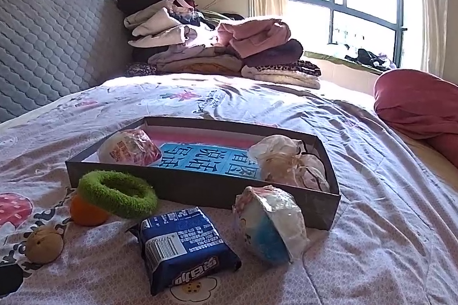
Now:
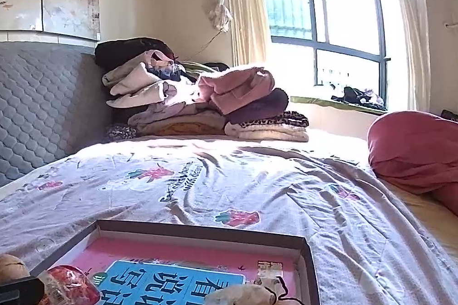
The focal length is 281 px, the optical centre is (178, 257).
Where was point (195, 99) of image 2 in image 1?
[214, 44]
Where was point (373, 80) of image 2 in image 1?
[387, 46]
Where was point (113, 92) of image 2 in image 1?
[134, 33]
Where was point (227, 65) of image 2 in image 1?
[243, 16]
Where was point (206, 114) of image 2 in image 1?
[224, 57]
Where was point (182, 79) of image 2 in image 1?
[201, 25]
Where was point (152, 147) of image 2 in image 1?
[176, 79]
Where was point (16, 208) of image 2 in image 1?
[57, 119]
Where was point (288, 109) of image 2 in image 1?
[302, 58]
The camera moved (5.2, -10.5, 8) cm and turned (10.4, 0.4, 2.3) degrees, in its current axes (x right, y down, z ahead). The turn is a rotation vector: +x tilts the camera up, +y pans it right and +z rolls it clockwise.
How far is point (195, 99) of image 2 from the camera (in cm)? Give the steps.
In image 1: (214, 44)
Lens distortion: too large to triangulate
Depth by eye ~ 121.8 cm
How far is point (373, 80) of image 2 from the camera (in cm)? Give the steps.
In image 1: (387, 46)
Lens distortion: too large to triangulate
Depth by eye ~ 220.6 cm
